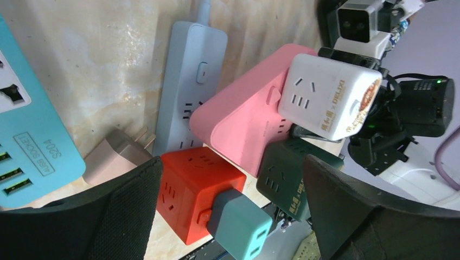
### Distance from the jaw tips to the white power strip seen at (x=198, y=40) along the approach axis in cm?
10 cm along the approach axis.

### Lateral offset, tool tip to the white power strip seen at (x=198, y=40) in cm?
Roughly 3 cm left.

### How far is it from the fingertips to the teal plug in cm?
About 6 cm from the teal plug.

